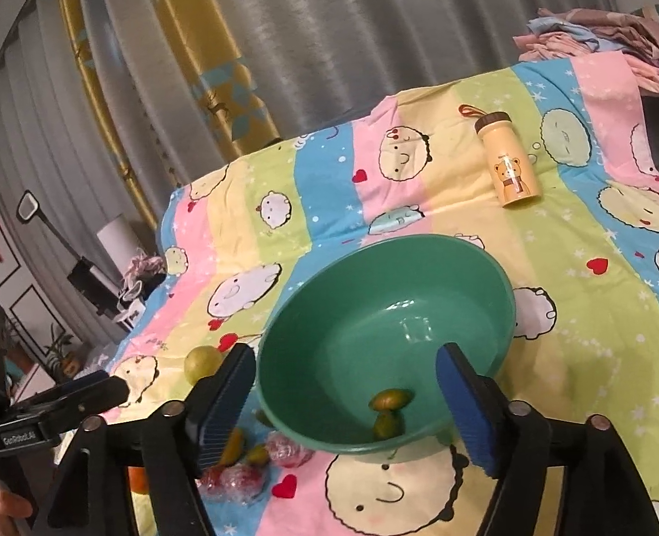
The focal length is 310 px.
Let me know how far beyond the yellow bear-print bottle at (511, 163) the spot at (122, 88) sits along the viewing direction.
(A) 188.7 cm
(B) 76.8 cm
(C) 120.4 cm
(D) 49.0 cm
(D)
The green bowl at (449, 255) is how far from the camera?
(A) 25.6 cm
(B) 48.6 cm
(A)
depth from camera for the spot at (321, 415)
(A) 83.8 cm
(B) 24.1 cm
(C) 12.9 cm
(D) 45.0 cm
(B)
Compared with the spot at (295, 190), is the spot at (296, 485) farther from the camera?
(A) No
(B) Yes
(A)
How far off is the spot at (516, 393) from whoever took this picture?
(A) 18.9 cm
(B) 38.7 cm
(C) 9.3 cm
(A)
